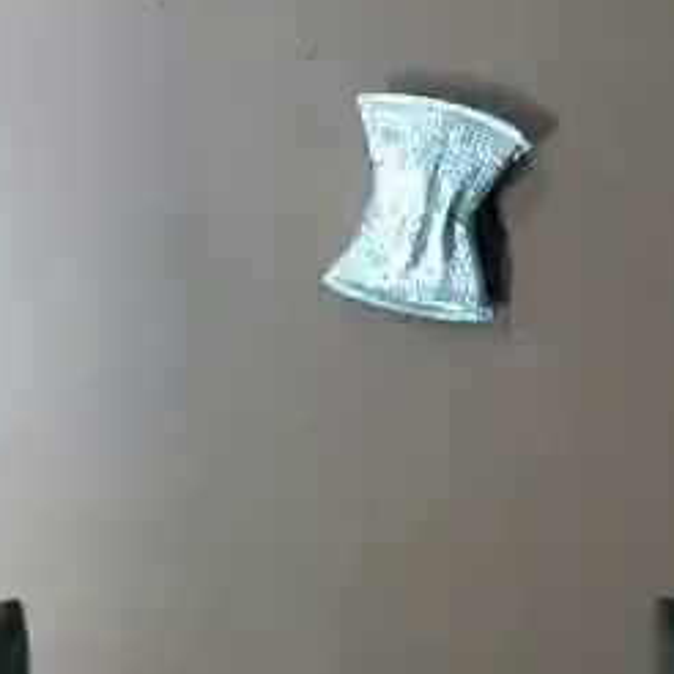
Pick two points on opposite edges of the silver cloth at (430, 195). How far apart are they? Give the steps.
Physical size ≈ 11.8 cm
Edges: (407, 314), (448, 104)
Size in pixels = √((448 − 407)² + (314 − 104)²) = 214 px
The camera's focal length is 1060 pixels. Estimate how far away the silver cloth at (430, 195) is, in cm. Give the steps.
Distance from the camera = focal length × physical size / size in pixels = 1060 × 11.8 / 214 = 58.4 cm
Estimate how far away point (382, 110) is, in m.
0.56
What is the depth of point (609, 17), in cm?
56.9
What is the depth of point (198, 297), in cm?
60.1
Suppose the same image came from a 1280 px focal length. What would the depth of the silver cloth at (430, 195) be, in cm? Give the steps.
Distance from the camera = focal length × physical size / size in pixels = 1280 × 11.8 / 214 = 70.6 cm
